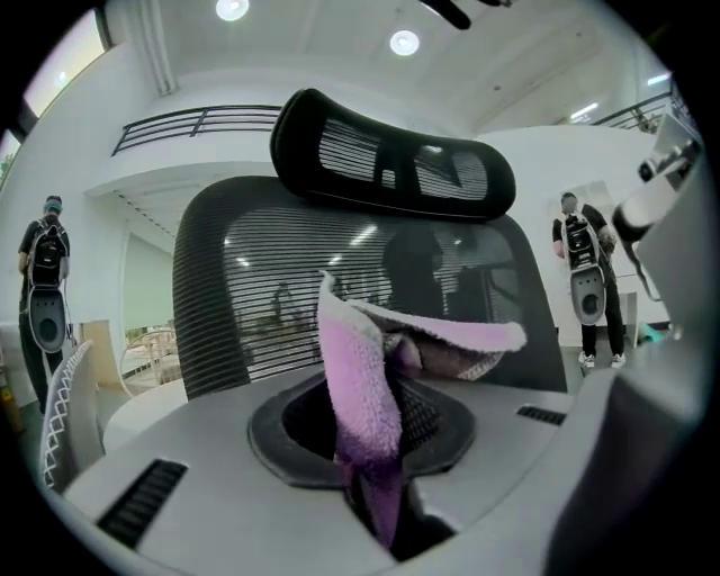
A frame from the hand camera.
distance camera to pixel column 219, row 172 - 124.5 cm.
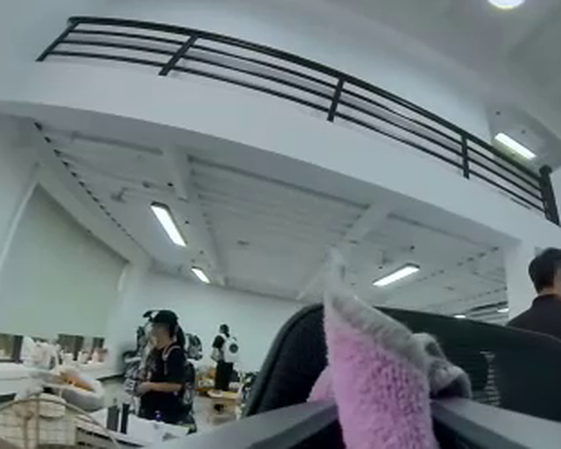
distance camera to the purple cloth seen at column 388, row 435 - 6.3 cm.
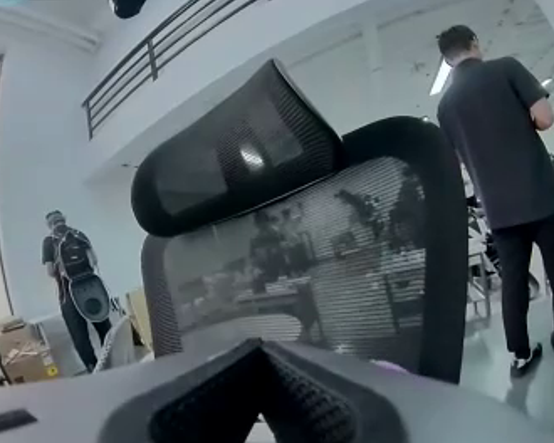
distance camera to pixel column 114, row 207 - 296.4 cm.
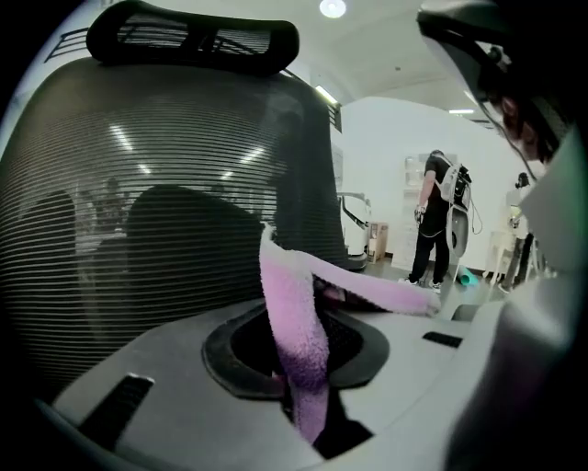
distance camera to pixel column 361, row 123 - 221.5 cm.
